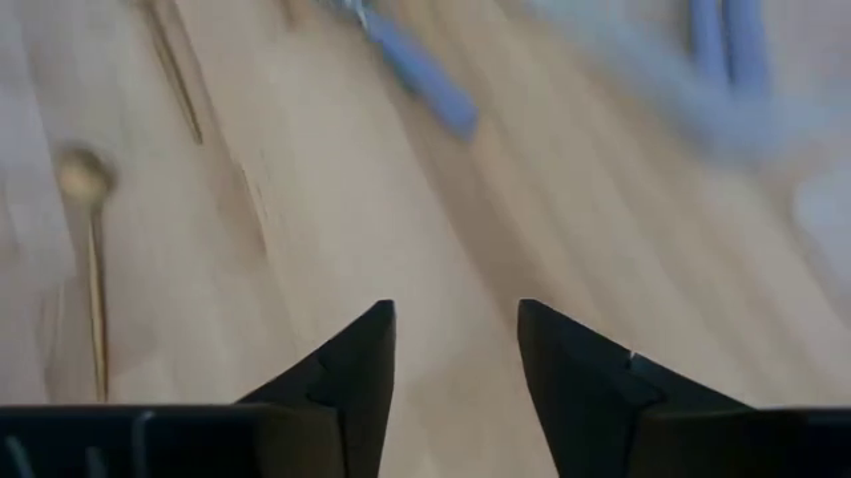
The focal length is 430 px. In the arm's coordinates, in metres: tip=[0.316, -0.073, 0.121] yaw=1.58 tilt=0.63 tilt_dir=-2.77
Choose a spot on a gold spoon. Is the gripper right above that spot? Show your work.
Gold spoon: pixel (84, 174)
Going straight down, the gripper lands at: (503, 327)
Gap right in the picture ≈ -0.278 m
Gap up in the picture ≈ 0.104 m
Picture right, in the arm's axes = (cos(yaw), sin(yaw)) = (cos(1.58), sin(1.58)) = (-0.009, 1.000)
Picture up, in the arm's axes = (-sin(yaw), cos(yaw)) = (-1.000, -0.009)
Move = gap right * picture right + gap up * picture up = -0.278 * (-0.009, 1.000) + 0.104 * (-1.000, -0.009) = (-0.101, -0.279) m
Goal = tip + move = (0.316, -0.073) + (-0.101, -0.279) = (0.215, -0.352) m
Distance to move = sqrt((-0.101)^2 + (-0.279)^2) = 0.297 m
Lined up (within 0.02 m)? 0.297 >= 0.02, so no
